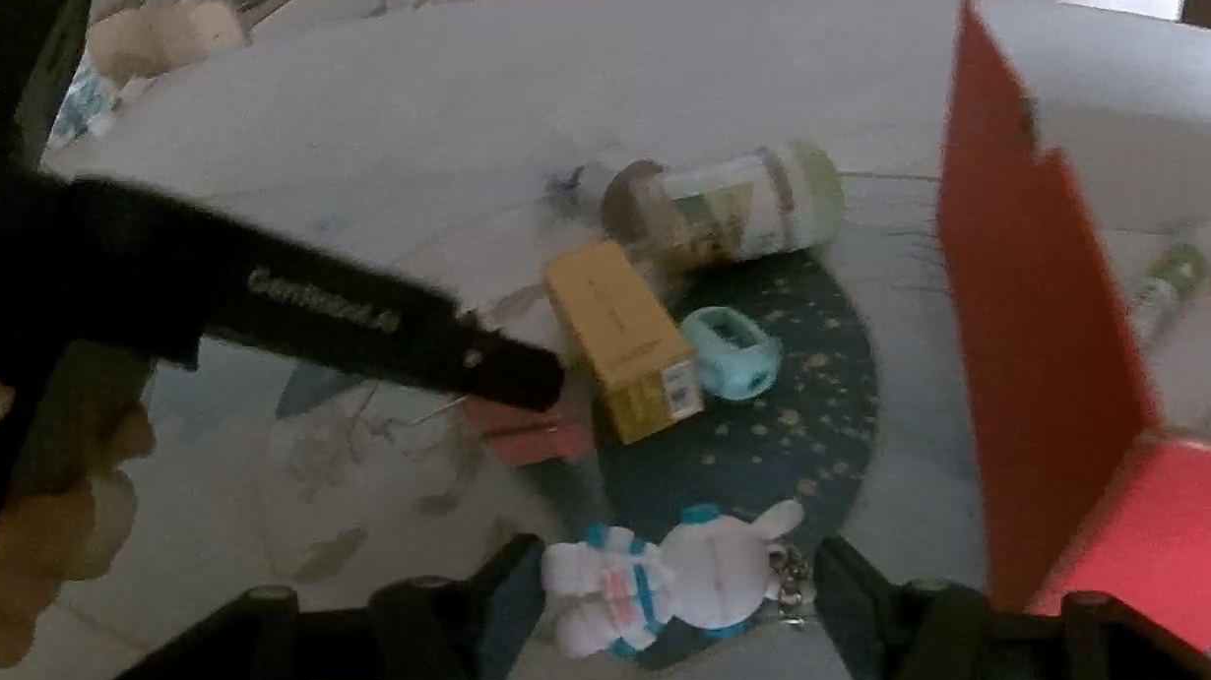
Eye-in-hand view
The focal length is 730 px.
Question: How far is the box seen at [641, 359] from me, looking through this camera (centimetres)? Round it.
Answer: Approximately 23 cm

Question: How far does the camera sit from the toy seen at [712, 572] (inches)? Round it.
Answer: Approximately 5 in

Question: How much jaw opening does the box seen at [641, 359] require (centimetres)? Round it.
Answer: Approximately 3 cm

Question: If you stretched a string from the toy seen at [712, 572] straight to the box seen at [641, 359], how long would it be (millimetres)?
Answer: Approximately 105 mm

